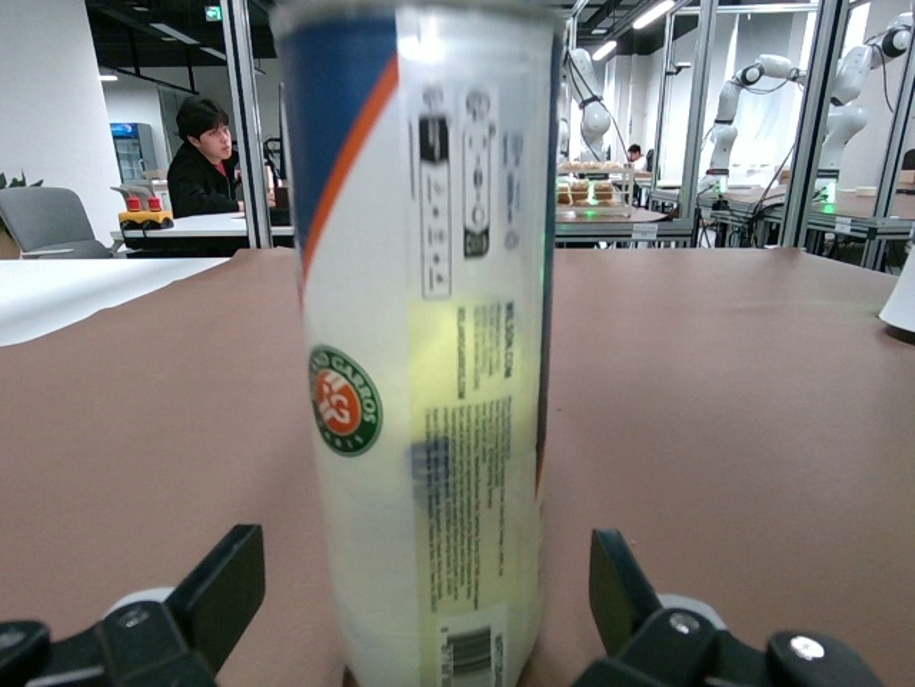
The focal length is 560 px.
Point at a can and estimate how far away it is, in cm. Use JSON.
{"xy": [421, 344], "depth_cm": 13.3}
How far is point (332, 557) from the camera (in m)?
0.173
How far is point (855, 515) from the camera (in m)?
0.291
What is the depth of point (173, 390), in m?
0.466
